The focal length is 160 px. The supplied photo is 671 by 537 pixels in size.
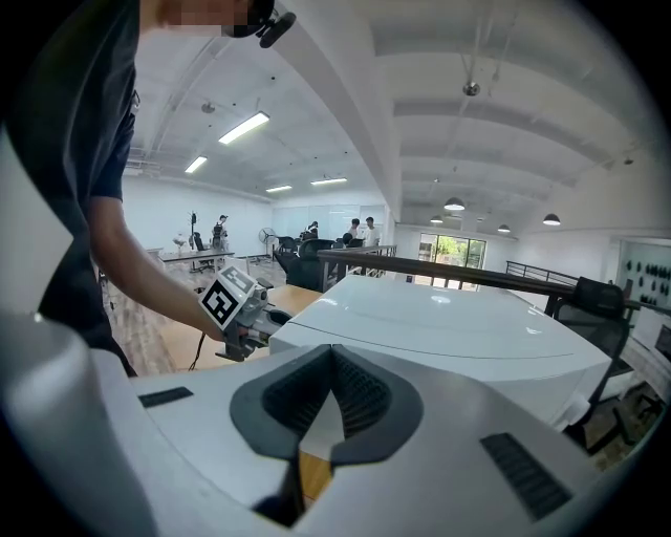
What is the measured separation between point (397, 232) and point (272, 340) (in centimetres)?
651.9

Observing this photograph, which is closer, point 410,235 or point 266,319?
point 266,319

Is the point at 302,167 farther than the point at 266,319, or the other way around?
the point at 302,167

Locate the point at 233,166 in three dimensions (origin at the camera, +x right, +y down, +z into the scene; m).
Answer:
(-3.798, -3.716, 4.680)

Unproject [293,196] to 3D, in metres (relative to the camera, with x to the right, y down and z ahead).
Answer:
(-1.745, -2.842, 6.010)

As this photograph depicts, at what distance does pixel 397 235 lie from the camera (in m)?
6.000

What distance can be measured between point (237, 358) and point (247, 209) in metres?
7.130

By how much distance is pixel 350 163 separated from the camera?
15.609ft

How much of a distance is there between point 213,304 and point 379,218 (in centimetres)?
585.7

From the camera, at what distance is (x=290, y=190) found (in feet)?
19.630

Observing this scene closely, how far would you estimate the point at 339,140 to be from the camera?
11.633 ft

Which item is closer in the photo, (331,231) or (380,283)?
(380,283)

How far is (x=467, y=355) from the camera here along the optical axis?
112mm

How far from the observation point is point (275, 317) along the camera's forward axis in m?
0.287

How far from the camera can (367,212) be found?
5.562 m

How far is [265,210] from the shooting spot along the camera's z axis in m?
6.518

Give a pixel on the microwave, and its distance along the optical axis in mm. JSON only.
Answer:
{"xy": [451, 326], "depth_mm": 165}

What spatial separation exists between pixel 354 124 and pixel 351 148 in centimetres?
344.3
